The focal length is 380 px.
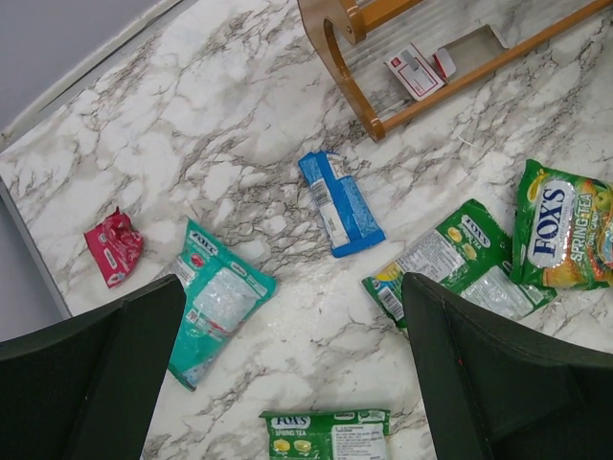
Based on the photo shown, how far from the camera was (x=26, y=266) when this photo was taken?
20.47 inches

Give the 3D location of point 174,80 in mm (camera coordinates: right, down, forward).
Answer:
(-190, -216, 524)

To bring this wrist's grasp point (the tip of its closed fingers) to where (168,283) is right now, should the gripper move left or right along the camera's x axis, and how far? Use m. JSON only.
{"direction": "left", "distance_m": 0.043}

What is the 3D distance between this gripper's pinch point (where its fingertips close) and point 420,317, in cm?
5.0

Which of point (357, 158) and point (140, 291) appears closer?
point (140, 291)

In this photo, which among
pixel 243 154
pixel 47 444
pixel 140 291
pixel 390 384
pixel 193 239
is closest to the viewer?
pixel 47 444

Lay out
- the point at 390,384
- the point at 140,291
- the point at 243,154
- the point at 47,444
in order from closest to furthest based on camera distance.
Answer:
the point at 47,444, the point at 140,291, the point at 390,384, the point at 243,154

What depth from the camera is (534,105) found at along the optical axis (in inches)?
17.21

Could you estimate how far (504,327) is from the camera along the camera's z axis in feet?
0.294

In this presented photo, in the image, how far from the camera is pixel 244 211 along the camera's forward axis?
475 mm

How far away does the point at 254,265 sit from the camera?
1.513ft

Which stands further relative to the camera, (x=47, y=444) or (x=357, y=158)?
(x=357, y=158)

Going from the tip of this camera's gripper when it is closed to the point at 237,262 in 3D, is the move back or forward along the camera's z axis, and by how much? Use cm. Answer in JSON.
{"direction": "forward", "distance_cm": 29.5}

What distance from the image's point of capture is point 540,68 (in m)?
0.443

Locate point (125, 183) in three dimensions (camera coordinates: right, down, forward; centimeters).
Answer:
(-25.1, -7.0, 51.0)

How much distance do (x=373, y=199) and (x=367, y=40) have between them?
0.212m

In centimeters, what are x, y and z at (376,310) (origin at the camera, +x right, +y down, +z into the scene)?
(7.7, 8.6, 43.0)

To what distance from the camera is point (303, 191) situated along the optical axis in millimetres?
467

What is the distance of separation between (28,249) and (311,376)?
0.439m

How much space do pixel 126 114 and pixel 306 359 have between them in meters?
0.416

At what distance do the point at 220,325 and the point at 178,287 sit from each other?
29.7cm

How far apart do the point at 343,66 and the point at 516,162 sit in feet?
0.752

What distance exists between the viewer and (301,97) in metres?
0.487

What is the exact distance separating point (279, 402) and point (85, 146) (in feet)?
1.440

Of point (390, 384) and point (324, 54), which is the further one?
point (324, 54)

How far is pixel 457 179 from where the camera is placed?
0.438m

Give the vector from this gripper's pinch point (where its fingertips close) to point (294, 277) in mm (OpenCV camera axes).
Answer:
(-11, 32, 302)
